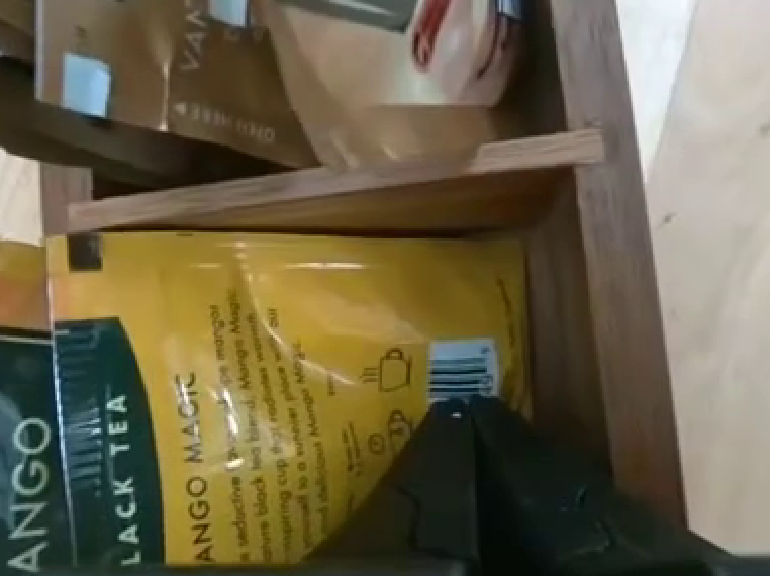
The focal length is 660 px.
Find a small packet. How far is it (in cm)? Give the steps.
Position in the image: (261, 352)
Edges: (59, 399), (528, 393)
Apparent size = √((528 − 59)² + (399 − 393)²) = 469 px
True size ≈ 7.0 cm
Distance = focal length × true size / apparent size = 660 × 7.0 / 469 = 9.9 cm
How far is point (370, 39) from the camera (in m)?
0.091
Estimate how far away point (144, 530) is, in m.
0.090
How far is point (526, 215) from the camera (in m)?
0.106
